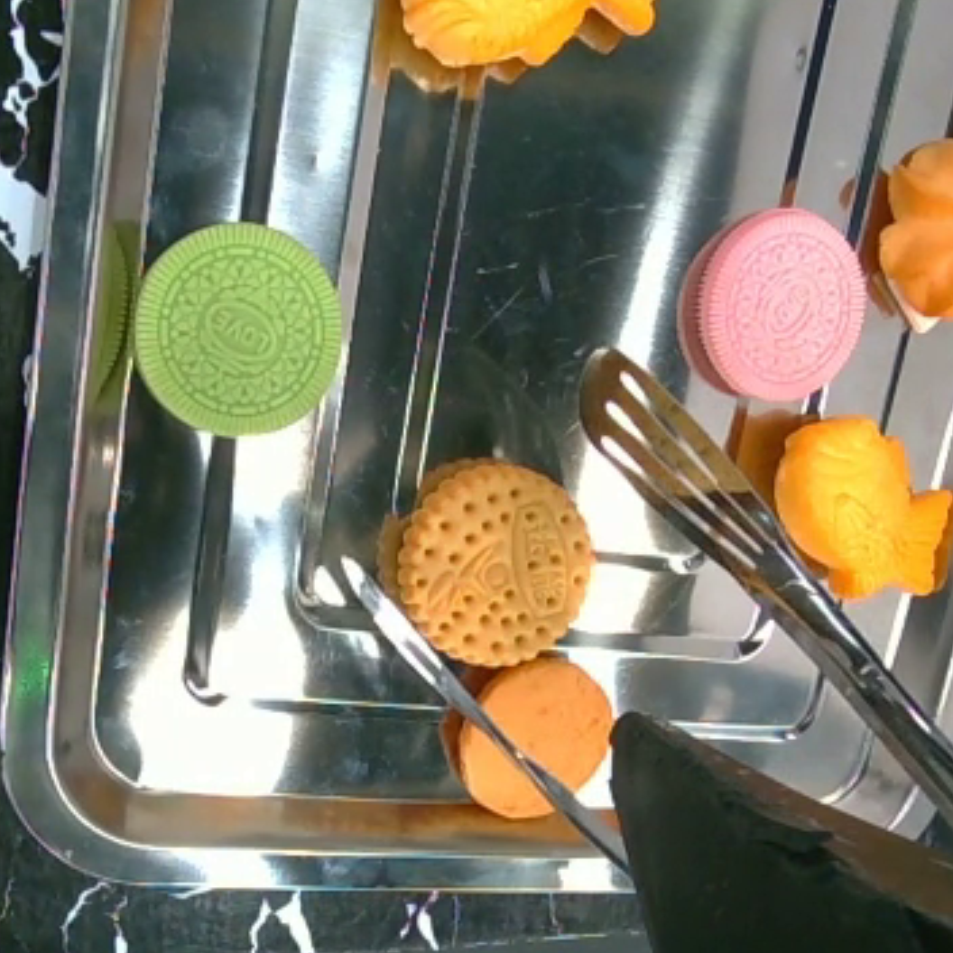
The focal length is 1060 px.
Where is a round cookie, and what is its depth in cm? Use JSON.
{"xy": [496, 559], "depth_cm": 24.4}
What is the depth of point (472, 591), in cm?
24.4
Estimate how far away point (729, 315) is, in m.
0.250
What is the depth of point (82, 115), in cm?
20.7
